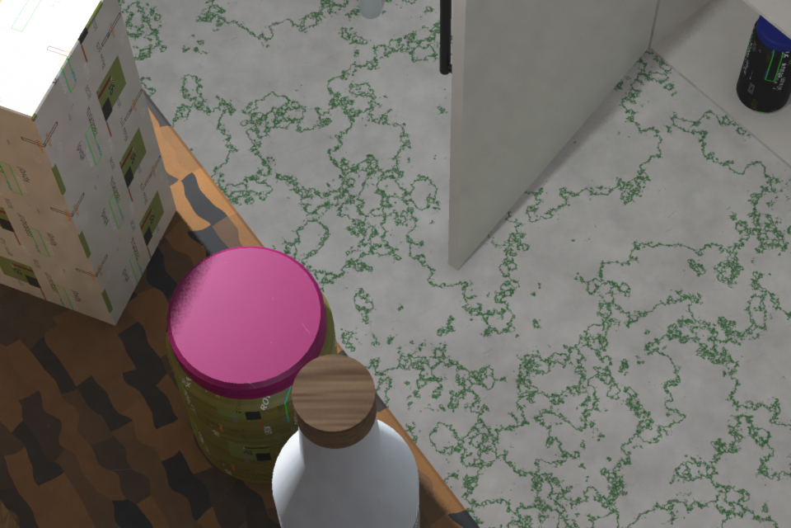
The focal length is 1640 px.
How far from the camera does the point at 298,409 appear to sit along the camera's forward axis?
586mm

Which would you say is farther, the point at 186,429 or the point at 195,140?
the point at 195,140

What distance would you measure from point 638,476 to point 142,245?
1.065m

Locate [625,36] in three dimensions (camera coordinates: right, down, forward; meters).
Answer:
(0.274, -0.270, 1.957)

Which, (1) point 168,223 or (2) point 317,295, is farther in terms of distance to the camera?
(1) point 168,223

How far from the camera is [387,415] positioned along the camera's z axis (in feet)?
2.731

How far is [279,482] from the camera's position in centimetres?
66.0

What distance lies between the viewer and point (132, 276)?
85.7 centimetres

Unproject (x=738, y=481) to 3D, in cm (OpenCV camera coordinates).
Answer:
(37.8, 23.9, 180.8)

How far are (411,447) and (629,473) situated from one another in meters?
1.031

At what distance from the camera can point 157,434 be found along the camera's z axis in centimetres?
83.0

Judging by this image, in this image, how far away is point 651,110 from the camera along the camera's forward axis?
203.2 cm

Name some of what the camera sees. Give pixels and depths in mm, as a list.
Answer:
- jar (245, 352): 719 mm

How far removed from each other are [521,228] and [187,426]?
116.2cm

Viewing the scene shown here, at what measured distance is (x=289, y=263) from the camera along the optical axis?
739 mm

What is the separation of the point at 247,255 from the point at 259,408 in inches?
2.74

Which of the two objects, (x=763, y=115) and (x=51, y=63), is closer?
(x=51, y=63)

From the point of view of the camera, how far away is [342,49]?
2082 millimetres
